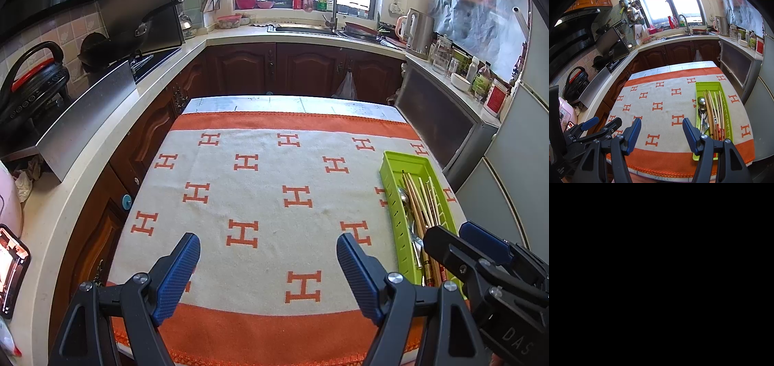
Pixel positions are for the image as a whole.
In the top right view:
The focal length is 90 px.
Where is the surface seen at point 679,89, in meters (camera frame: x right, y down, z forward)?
(0.084, -0.035, 0.408)

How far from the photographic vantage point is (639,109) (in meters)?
0.390

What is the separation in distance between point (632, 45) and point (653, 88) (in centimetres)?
98.7

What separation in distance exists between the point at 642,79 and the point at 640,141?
413 mm

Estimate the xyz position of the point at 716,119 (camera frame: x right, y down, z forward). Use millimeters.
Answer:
(179, 75, 232)

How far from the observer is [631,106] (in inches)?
16.65

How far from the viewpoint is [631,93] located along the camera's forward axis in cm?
50.5

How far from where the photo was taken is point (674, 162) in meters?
0.202

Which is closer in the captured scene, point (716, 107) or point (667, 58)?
point (716, 107)

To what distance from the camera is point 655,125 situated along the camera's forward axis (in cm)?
31.4

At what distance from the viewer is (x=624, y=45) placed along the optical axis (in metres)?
0.835

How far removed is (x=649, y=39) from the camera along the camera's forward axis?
3.698 ft

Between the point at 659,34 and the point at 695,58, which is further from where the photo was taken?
the point at 659,34

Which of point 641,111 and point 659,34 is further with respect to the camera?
point 659,34

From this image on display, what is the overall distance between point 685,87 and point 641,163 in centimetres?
37.4

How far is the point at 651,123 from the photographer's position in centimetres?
32.4

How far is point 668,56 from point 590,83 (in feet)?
3.032
